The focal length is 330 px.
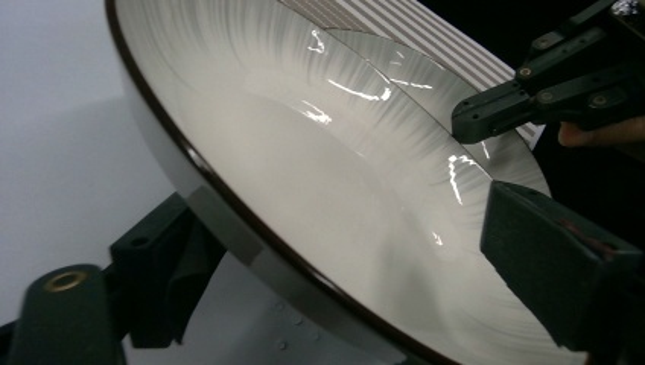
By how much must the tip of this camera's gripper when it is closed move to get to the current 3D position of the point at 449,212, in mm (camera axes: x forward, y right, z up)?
(77, 63, -9)

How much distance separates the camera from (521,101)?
0.173m

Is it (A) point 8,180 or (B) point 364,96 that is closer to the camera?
(A) point 8,180

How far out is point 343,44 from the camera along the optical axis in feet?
0.674

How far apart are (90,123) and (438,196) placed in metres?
0.187

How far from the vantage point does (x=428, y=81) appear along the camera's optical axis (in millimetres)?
227

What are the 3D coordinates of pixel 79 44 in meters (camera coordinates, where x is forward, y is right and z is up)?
(0.183, -0.135, 0.077)

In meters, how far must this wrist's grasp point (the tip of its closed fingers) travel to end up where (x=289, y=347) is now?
0.066

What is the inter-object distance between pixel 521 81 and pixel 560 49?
0.081 feet

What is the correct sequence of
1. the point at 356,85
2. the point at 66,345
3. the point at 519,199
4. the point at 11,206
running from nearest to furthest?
the point at 66,345 < the point at 519,199 < the point at 11,206 < the point at 356,85

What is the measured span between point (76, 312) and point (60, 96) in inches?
6.16

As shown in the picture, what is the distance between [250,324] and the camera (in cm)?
13.1

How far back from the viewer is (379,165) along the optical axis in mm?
197

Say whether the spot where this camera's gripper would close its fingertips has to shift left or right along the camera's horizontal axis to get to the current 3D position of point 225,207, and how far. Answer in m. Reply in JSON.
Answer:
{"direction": "left", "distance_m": 0.026}

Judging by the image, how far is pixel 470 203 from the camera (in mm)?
192

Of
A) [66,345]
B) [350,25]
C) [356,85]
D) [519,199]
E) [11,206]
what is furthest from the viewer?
[350,25]

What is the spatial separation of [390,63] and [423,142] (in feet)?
0.201

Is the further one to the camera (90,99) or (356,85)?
(356,85)

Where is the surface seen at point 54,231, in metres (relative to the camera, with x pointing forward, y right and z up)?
(0.125, -0.103, -0.019)

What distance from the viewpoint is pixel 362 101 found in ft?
0.689

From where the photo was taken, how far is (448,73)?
0.753ft

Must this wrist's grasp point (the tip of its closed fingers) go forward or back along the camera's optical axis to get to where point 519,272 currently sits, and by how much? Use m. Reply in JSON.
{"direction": "back", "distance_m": 0.032}

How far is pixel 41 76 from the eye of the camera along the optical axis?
0.162 meters

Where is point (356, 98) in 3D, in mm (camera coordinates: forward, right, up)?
(209, 21, 54)

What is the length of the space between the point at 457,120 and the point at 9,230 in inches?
8.22

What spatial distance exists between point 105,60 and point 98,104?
0.035 meters

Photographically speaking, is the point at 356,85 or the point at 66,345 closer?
the point at 66,345
